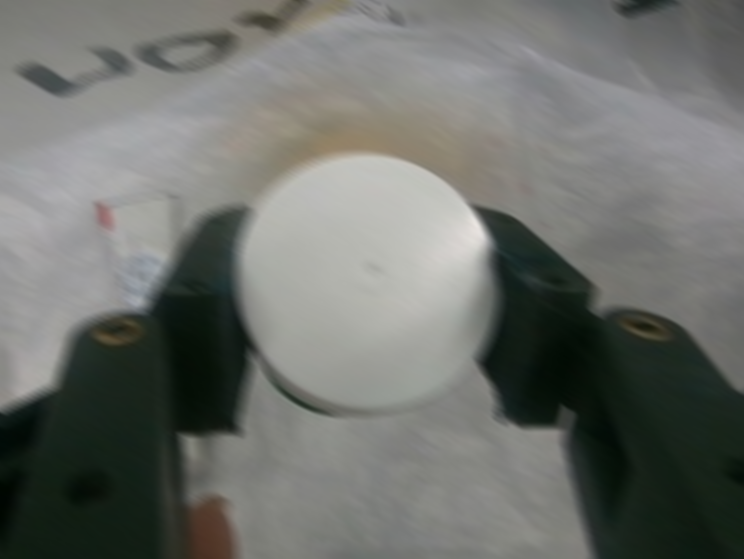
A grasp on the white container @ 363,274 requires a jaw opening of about 37 mm.
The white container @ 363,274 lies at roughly 69 mm from the camera.
